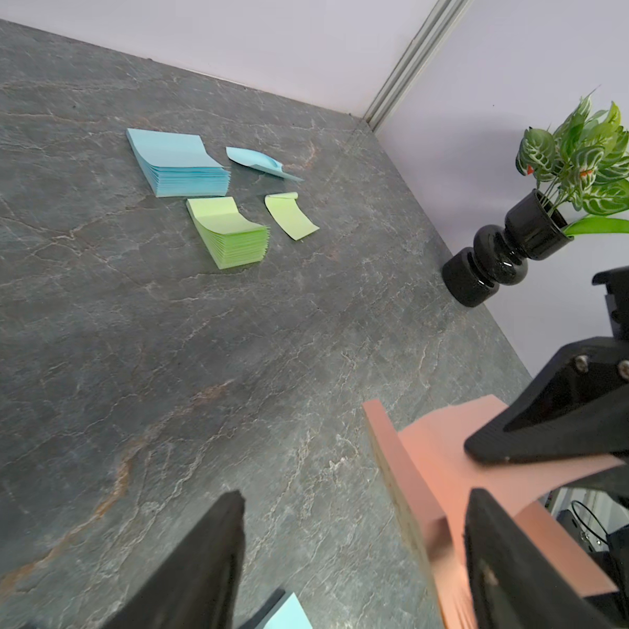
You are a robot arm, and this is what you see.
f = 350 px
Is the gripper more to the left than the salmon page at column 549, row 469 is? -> yes
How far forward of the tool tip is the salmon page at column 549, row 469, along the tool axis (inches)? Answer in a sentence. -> The along-axis distance from the fingertips to the salmon page at column 549, row 469 works out to 0.3 inches.
